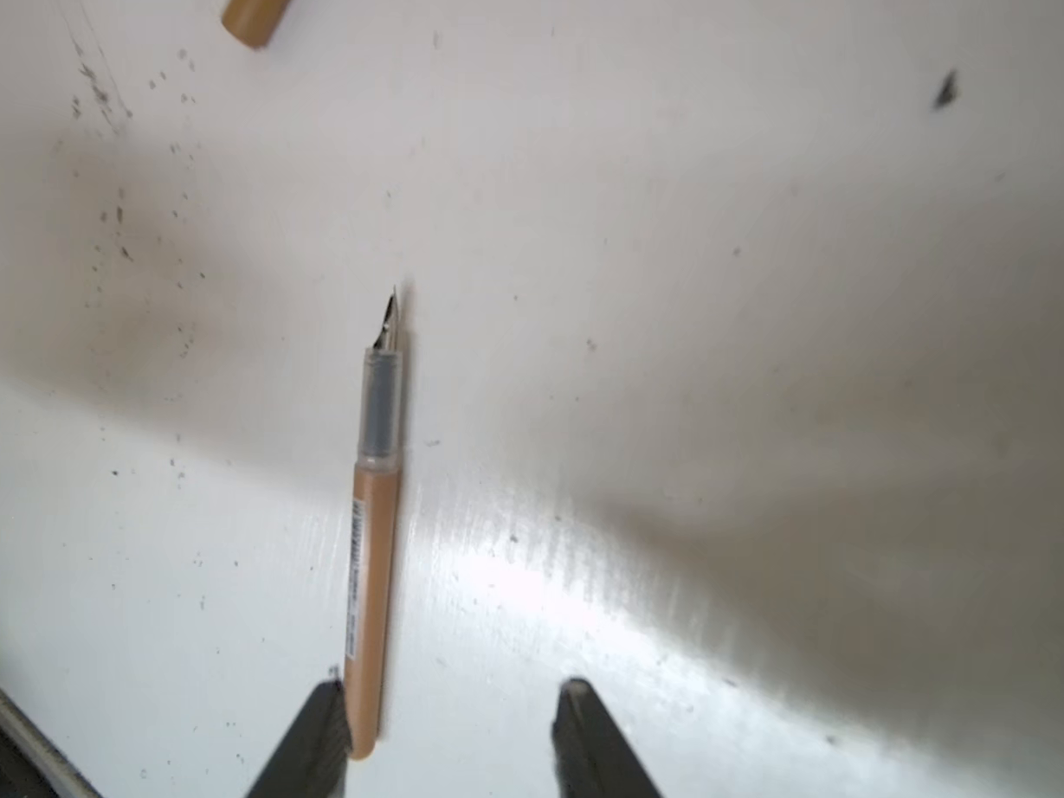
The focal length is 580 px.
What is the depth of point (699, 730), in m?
0.125
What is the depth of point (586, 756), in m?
0.073
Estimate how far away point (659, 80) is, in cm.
12.2
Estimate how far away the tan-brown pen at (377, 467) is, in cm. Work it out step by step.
Actual size ≈ 12.8 cm
Opposite edges: (353, 758), (392, 292)
Size in pixels = √((392 - 353)² + (758 - 292)²) = 468 px
Depth = focal length · actual size / size in pixels = 580 · 12.8 / 468 = 15.9 cm
